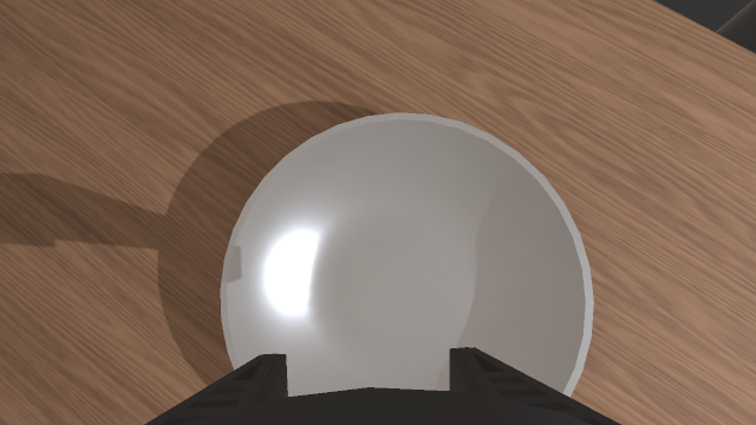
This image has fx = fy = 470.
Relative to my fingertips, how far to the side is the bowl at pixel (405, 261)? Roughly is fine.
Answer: 19mm to the right
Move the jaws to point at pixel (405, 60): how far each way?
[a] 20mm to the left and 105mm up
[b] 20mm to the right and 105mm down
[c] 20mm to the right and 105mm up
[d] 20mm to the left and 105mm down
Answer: c
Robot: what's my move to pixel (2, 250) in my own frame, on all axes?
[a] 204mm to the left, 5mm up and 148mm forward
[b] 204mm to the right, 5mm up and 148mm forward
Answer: a
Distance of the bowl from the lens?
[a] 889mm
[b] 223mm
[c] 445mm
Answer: b
